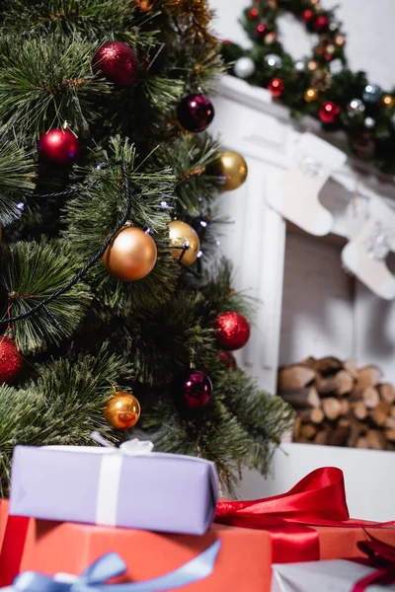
Figure out whether the surface at (178, 30) or the gold christmas ball seen at (130, 255) is nearer the camera. Reply in plain English.
=> Of the gold christmas ball seen at (130, 255) and the surface at (178, 30), the camera is closer to the gold christmas ball seen at (130, 255).
how far is the purple gift box seen at (115, 487) from the purple christmas ball seen at (197, 389) in real life
Answer in metres. Reply in plain English.
=> The purple gift box seen at (115, 487) lies at a distance from the purple christmas ball seen at (197, 389) of about 0.47 m.
Now determine: the purple gift box seen at (115, 487) or the red christmas ball seen at (116, 63), which is farther from the camera? Reply in plain English.
=> Between the purple gift box seen at (115, 487) and the red christmas ball seen at (116, 63), the object deeper in the scene is the red christmas ball.
Is the surface at (238, 112) nearer to the camera than the surface at (150, 284), or the other way round? Reply in plain English.
=> In this photo, of the surface at (150, 284) and the surface at (238, 112), the one closer to the camera is the surface at (150, 284).
